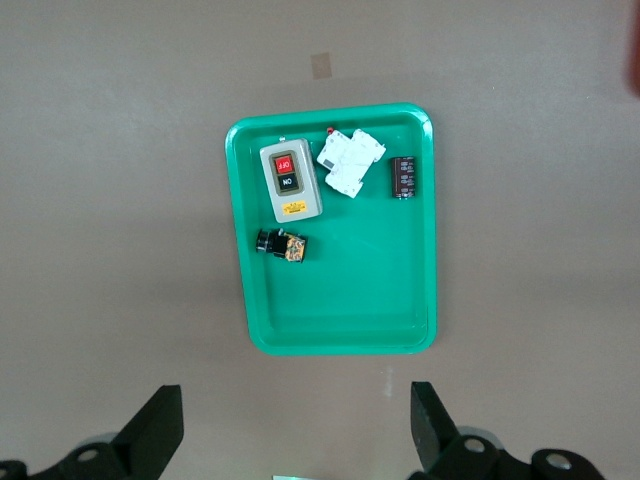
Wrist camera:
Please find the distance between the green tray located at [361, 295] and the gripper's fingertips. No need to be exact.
393 mm
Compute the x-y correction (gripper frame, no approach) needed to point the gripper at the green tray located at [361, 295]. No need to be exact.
64 mm right / 44 mm down
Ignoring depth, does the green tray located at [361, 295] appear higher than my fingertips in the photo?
yes
